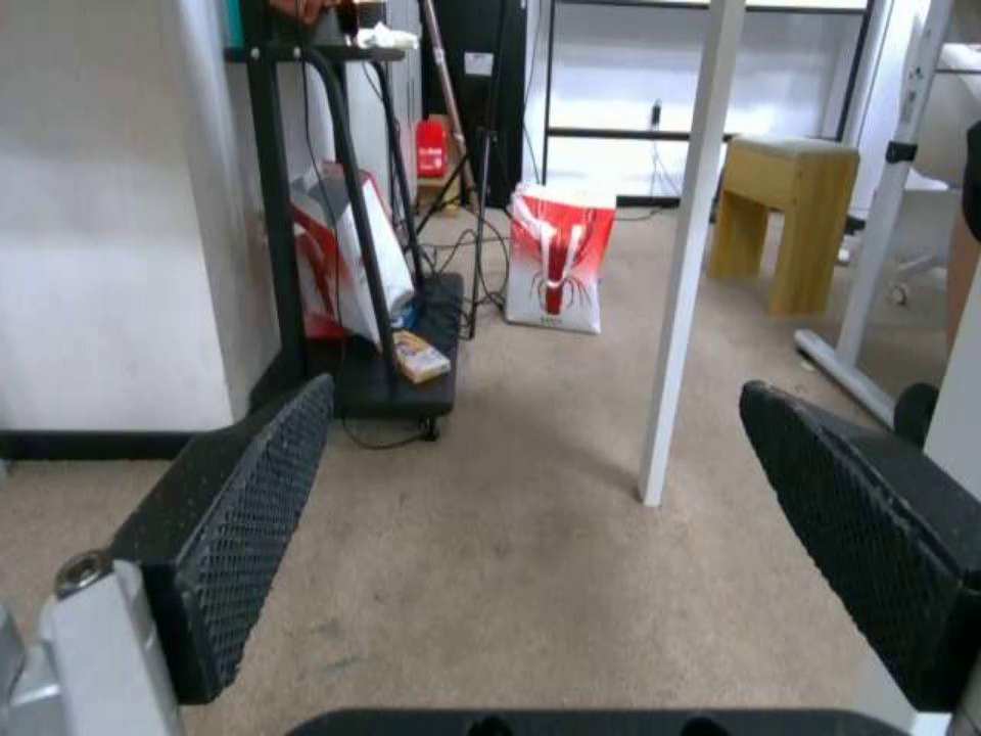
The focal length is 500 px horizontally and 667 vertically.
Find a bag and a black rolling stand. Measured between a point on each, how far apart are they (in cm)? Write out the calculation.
Bag: pixel (560, 228), depth ≈ 140.7 cm
Black rolling stand: pixel (373, 389), depth ≈ 104.2 cm
Gap across the image ≈ 55.4 cm
Depth gap = 140.7 - 104.2 = 36.5 cm
Total distance = √(gap across the image² + depth gap²) = √(55.4² + 36.5²) = 66.3 cm
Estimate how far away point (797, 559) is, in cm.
79.4
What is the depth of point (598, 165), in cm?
278.5
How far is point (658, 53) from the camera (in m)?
2.652
